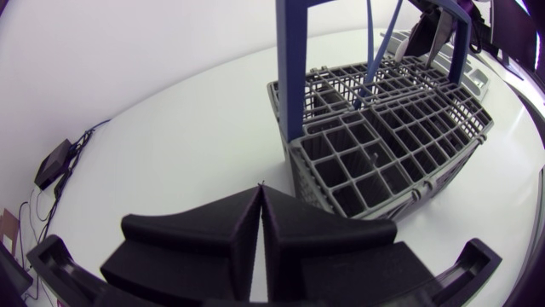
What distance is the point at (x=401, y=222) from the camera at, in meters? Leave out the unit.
0.166
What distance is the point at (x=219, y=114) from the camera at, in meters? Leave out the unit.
0.371
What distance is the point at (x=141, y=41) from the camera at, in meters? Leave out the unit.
0.419
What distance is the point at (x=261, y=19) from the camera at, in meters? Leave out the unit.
0.524
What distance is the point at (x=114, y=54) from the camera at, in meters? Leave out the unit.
0.398
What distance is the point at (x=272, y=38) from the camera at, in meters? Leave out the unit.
0.582
